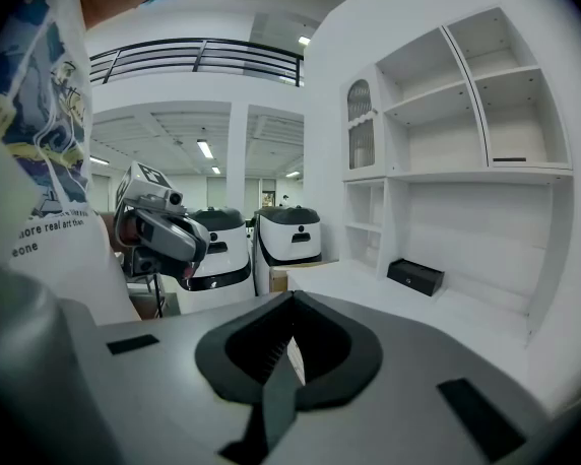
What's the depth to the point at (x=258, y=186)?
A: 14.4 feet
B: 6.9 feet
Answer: A
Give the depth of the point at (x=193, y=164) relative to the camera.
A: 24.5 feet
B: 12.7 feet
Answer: B
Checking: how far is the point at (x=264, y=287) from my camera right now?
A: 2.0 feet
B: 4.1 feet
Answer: B
